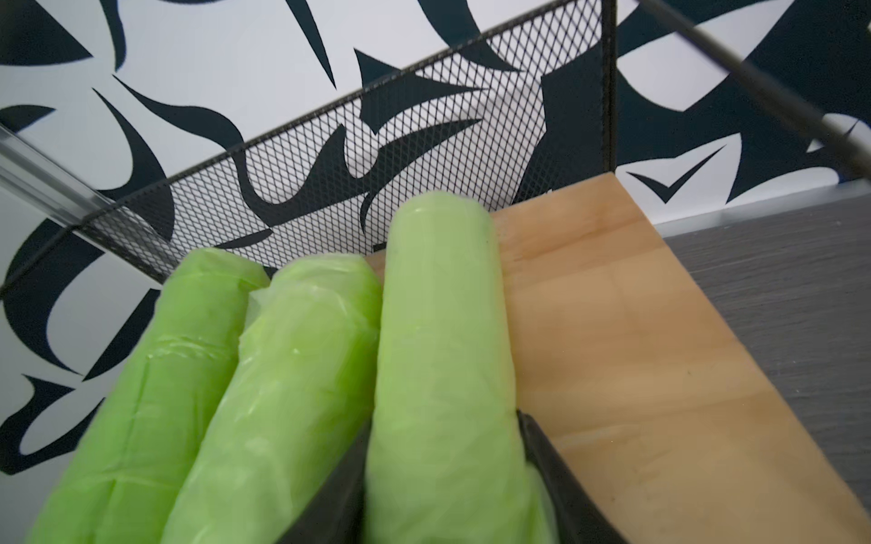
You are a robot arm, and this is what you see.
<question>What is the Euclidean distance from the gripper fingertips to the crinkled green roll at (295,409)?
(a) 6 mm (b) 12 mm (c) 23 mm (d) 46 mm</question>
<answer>d</answer>
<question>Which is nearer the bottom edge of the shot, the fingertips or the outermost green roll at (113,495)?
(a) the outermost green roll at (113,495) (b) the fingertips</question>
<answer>a</answer>
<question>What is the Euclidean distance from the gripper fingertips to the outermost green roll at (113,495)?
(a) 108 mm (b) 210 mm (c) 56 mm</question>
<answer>a</answer>
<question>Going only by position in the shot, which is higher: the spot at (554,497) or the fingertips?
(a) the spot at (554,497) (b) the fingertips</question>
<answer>b</answer>
